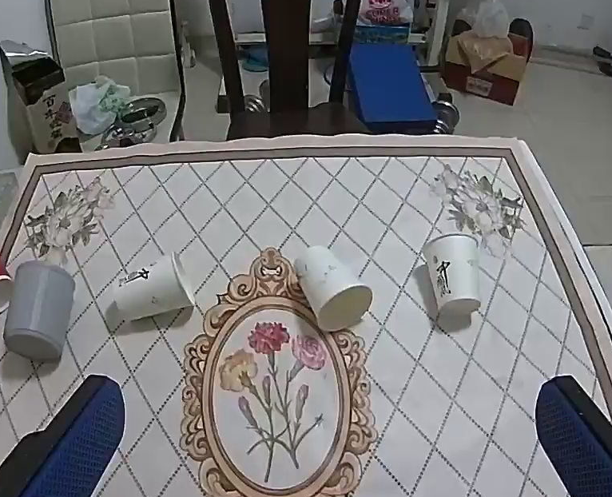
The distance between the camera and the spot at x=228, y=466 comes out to 20 inches.
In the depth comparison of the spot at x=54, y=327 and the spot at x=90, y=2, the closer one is the spot at x=54, y=327.
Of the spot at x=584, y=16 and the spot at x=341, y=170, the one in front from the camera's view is the spot at x=341, y=170.
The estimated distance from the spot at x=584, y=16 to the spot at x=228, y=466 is 124 inches.
